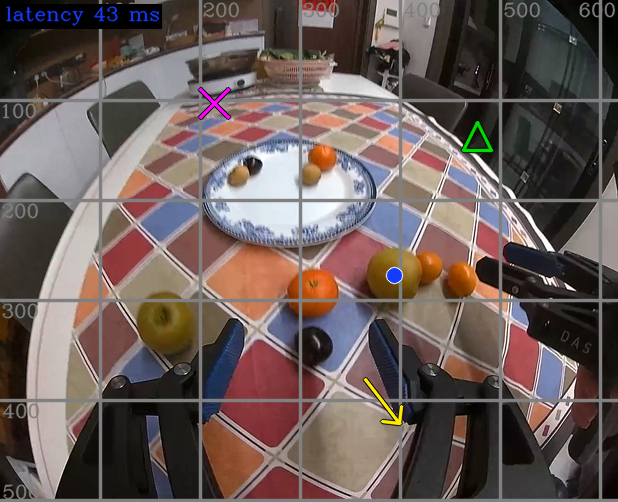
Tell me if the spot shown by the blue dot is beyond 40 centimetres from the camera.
Nope
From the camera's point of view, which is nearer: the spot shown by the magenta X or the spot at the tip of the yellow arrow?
spot at the tip of the yellow arrow
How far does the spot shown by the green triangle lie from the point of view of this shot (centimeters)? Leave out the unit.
114
